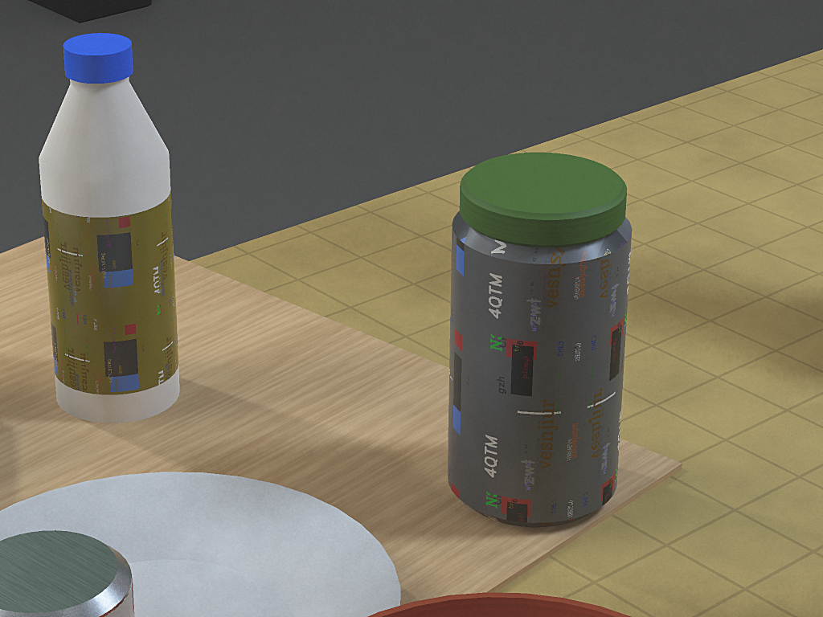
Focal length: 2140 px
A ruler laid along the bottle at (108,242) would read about 18.1 cm.
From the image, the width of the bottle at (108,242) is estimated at 5.7 cm.
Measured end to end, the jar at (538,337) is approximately 15.8 cm.
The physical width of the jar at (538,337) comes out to 7.3 cm.
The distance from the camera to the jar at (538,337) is 87.1 cm.
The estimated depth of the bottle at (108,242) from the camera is 95.6 cm.
